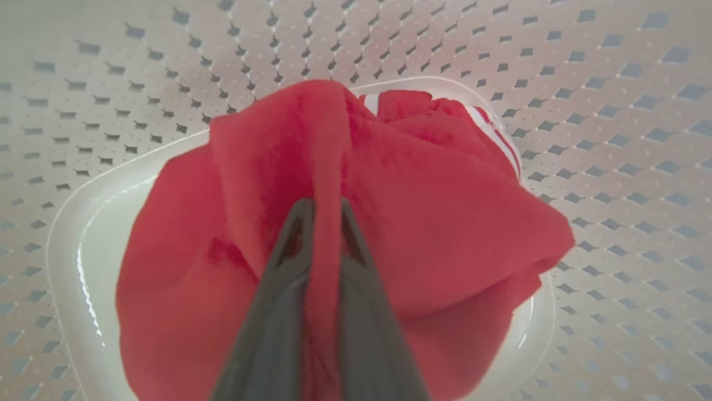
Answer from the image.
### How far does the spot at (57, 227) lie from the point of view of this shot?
~6.6 inches

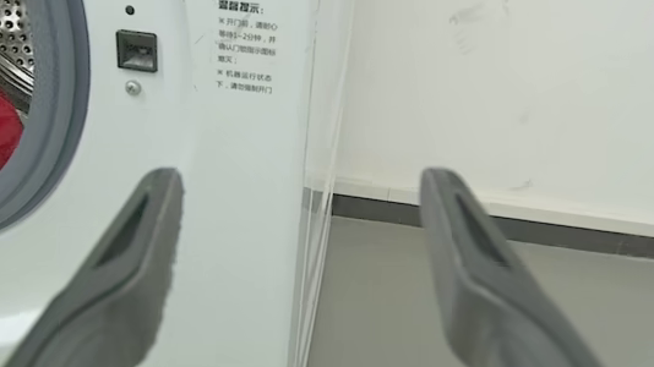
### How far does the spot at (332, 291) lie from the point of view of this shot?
~35.7 inches

